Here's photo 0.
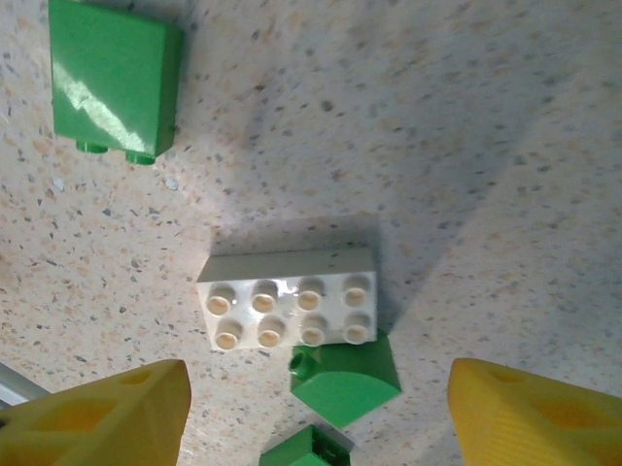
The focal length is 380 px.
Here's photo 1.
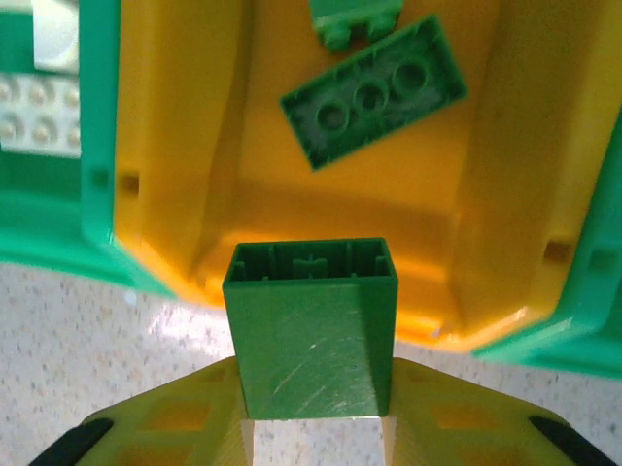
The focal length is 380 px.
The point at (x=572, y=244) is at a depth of 9.5 centimetres.
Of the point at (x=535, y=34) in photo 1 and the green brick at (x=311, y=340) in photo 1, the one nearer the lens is the green brick at (x=311, y=340) in photo 1.
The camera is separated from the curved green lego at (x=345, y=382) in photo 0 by 13.9 centimetres.
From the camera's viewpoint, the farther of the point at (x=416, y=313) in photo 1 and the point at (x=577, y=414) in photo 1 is the point at (x=577, y=414) in photo 1.
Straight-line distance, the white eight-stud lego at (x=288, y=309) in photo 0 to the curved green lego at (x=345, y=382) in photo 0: 3.4 centimetres.
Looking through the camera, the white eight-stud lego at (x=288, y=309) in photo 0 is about 13.9 centimetres away.
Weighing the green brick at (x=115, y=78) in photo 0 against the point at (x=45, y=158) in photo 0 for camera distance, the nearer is the green brick at (x=115, y=78) in photo 0.
